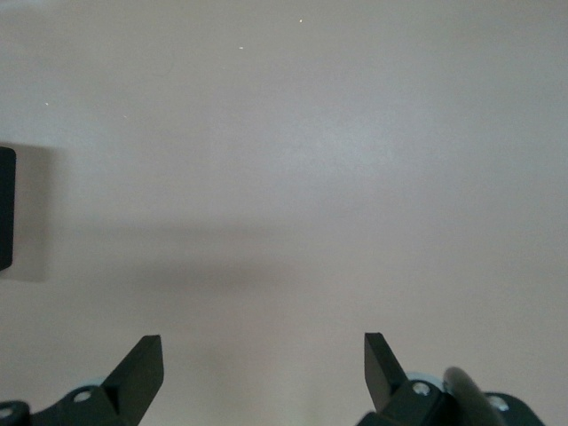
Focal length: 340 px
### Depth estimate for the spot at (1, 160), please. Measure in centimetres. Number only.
58.4

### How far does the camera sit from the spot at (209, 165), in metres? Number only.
0.623

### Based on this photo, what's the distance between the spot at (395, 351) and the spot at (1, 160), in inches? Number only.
31.1

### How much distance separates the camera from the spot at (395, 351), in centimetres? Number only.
66.0

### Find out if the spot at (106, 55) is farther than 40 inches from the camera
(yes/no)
no

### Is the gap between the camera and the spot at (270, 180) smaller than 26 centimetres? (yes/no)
no

